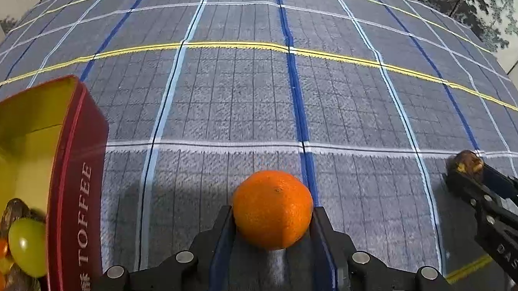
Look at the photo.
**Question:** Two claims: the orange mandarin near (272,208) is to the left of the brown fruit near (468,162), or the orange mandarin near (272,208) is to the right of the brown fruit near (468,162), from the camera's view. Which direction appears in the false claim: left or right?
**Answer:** Right

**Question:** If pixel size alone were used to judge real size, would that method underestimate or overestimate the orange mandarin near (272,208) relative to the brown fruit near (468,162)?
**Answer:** Overestimate

